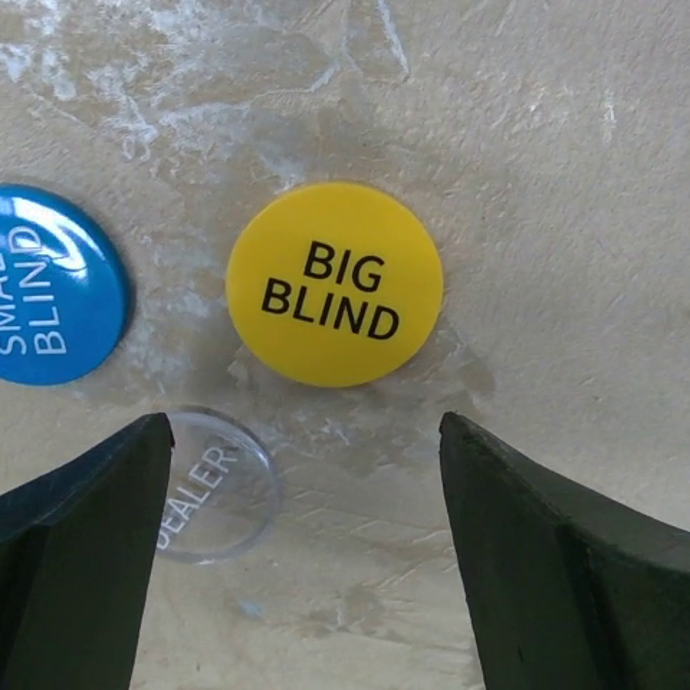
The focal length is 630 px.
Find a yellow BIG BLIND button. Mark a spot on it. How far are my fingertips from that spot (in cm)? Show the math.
Where the fingertips would meet: pixel (301, 464), depth ≈ 14.8 cm
Yellow BIG BLIND button: pixel (334, 273), depth ≈ 14.3 cm
Ahead = object depth - fingertip depth = 14.3 - 14.8 = -0.5 cm
Right of the fingertips ≈ 0.8 cm
Down from the fingertips ≈ -4.4 cm
Straight-line distance = √(ahead² + right² + down²) = √((-0.5)² + 0.8² + (-4.4)²) = 4.5 cm
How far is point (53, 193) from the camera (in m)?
0.142
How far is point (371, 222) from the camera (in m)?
0.137
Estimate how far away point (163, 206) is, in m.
0.143
